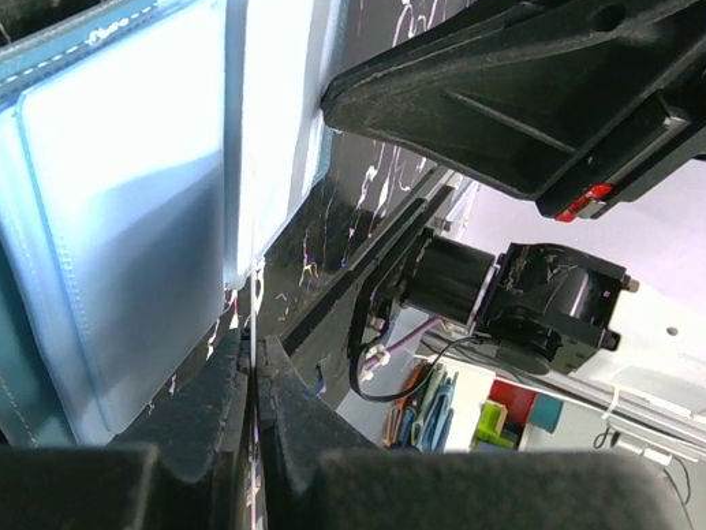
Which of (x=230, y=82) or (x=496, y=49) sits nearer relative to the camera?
(x=230, y=82)

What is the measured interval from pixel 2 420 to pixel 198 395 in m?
0.046

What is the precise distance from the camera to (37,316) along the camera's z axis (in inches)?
3.96

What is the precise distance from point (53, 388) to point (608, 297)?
0.391m

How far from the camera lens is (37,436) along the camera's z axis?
0.120 metres

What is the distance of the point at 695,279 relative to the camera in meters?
0.698

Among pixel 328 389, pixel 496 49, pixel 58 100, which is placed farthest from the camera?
pixel 328 389

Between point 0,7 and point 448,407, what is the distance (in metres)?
0.829

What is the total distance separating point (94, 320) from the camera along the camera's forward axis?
0.120m

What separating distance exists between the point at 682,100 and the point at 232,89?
5.30 inches

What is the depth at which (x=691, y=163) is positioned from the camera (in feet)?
2.118

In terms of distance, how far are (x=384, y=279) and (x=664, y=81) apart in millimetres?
252

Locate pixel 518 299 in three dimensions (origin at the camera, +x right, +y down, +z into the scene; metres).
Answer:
(0.113, 0.025, 0.434)

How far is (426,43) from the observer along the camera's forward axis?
186mm

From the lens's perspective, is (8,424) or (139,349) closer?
(8,424)

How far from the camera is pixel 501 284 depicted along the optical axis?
454mm

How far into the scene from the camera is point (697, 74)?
7.35 inches

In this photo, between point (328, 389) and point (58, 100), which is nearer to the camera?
point (58, 100)

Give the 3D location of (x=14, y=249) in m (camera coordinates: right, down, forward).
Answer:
(-0.055, -0.003, 0.090)

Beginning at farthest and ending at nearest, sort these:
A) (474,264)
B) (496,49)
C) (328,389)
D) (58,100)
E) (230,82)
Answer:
(474,264) → (328,389) → (496,49) → (230,82) → (58,100)

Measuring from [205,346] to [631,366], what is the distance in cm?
32.1

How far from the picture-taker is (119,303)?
127 millimetres

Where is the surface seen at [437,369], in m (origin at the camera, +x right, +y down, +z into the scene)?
(0.113, 0.144, 0.840)
